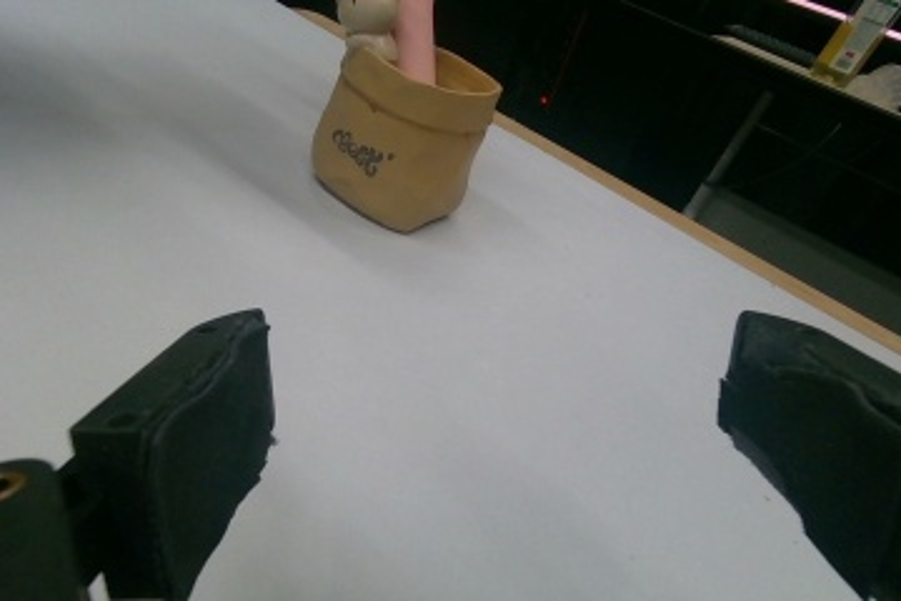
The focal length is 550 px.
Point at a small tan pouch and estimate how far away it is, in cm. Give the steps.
Location: (401, 131)
Opposite edges: (328, 105), (471, 160)
Apparent size = √((471 - 328)² + (160 - 105)²) = 153 px
Real size ≈ 7.5 cm
Distance from the camera = focal length × real size / apparent size = 550 × 7.5 / 153 = 27.0 cm
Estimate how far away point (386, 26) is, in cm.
24.7
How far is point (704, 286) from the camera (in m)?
0.347
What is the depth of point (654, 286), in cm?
32.3
